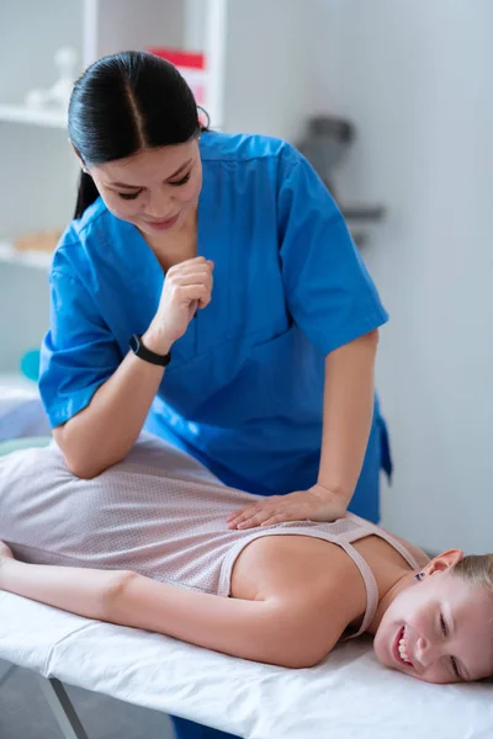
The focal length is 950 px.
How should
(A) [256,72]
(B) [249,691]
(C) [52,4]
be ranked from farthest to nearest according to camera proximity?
(C) [52,4] > (A) [256,72] > (B) [249,691]

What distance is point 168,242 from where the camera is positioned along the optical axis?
1.50 metres

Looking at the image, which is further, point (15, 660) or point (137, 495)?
point (137, 495)

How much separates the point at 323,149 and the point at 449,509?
3.42 ft

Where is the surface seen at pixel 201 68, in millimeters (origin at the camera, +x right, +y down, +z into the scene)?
(-116, -779, 2447)

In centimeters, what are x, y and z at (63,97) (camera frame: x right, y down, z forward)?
(-50, -75, 261)

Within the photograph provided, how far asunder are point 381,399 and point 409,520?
1.18ft

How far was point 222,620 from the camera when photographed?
4.01 feet

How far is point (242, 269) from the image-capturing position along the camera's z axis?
151 centimetres

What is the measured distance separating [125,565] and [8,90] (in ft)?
6.23

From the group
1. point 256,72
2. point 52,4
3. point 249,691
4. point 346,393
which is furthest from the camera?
point 52,4

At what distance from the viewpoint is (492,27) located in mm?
2293

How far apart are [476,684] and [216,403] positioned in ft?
2.05

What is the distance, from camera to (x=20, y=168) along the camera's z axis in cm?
287

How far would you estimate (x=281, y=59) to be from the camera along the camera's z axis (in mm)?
2455

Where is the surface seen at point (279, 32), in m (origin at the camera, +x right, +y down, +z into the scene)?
(0.08, -0.87, 2.44)

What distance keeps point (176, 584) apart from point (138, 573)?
66 mm

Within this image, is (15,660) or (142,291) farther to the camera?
(142,291)

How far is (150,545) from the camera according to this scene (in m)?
1.40

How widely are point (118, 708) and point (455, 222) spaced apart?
63.5 inches

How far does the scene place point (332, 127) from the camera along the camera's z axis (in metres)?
2.53

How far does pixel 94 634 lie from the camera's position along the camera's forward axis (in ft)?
4.09

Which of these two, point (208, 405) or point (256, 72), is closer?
point (208, 405)
